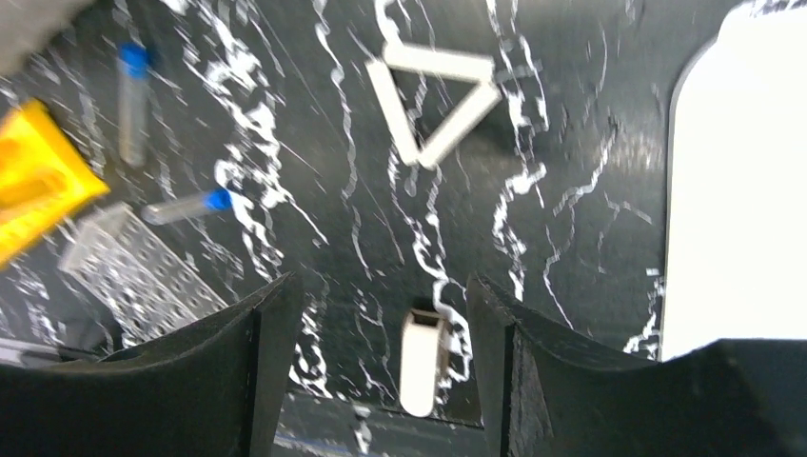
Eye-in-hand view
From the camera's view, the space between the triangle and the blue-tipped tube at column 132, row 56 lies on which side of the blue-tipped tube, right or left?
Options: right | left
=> right
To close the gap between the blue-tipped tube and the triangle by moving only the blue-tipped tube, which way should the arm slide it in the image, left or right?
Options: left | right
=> right
